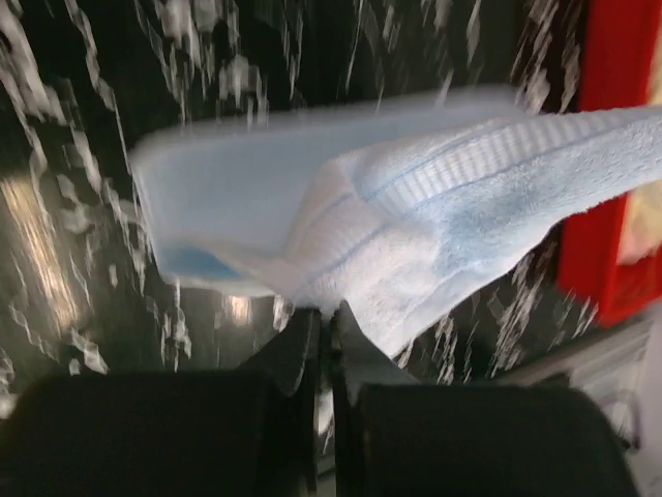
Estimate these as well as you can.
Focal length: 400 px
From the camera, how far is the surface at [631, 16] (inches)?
Maybe 15.1 in.
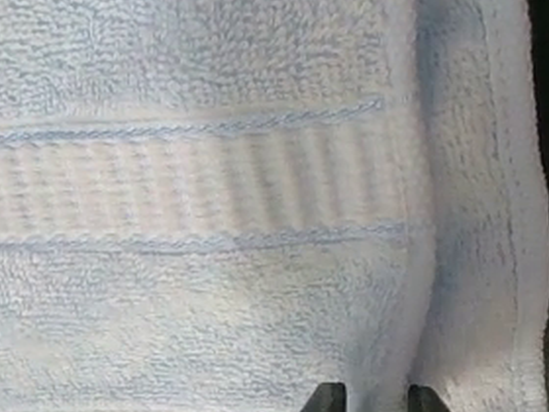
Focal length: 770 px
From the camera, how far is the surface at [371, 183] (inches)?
Maybe 5.6 in.
